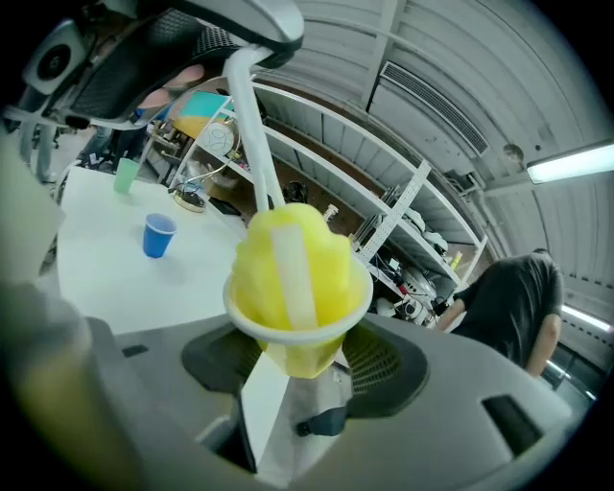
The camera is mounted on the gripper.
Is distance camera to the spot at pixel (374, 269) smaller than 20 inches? No
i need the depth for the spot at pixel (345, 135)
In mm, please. Close to 1183 millimeters.
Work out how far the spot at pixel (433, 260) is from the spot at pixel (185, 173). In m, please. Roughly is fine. About 2.73 meters apart.
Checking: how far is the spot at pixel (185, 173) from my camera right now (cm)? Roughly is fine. The depth is 129 centimeters.
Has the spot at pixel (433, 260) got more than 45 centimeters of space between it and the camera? Yes
